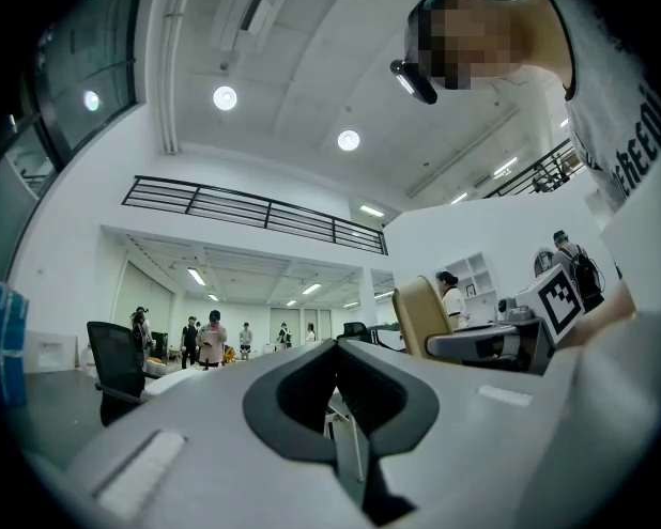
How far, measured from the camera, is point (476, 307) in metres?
1.991

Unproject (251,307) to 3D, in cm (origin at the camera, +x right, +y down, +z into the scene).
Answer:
(-295.5, 161.0, 565.0)

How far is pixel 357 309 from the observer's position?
19.964ft

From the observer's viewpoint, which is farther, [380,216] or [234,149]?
[380,216]

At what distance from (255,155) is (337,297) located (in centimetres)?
493.4

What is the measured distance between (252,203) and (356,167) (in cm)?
350.7

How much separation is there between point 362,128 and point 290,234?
354.6cm

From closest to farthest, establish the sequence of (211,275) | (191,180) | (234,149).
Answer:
(191,180) → (234,149) → (211,275)

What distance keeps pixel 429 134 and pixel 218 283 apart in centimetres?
765.2

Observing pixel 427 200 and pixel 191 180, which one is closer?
pixel 191 180

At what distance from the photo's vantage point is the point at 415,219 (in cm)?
325.2

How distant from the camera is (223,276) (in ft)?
12.833

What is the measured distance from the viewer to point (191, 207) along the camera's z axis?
2.286 metres

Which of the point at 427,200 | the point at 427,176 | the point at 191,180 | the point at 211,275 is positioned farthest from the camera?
the point at 427,200

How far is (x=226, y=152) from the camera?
114.63 inches

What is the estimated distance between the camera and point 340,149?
409.2 centimetres

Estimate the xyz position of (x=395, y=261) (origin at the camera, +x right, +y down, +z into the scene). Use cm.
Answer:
(154.3, -7.7, 370.2)

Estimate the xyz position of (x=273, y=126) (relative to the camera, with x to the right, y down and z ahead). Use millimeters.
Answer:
(-1521, -3644, 3376)

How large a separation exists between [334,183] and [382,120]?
85.92 inches

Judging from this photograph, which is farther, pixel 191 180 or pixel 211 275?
pixel 211 275

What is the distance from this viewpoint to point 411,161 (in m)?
4.389

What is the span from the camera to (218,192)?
2636 mm

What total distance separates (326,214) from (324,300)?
3.086 m
